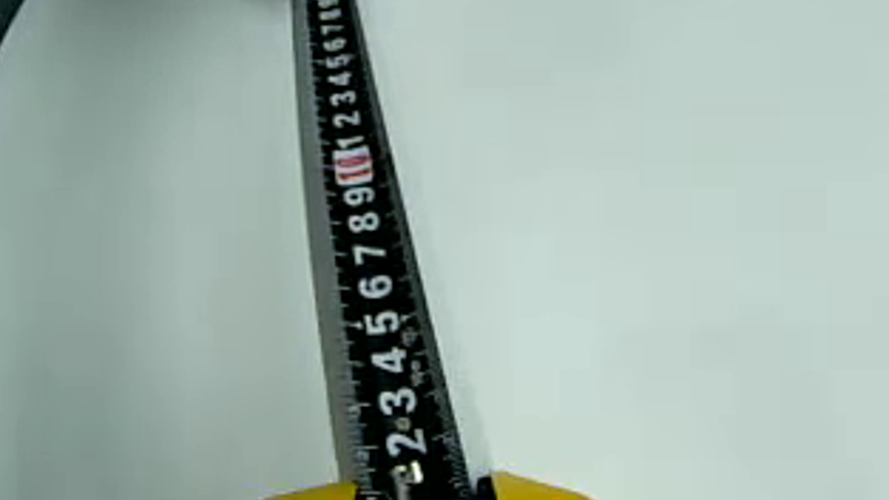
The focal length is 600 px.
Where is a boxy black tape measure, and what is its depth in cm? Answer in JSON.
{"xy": [390, 390], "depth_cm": 13.3}
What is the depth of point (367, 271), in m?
0.15
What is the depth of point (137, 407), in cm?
13.7
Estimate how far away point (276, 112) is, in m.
0.20
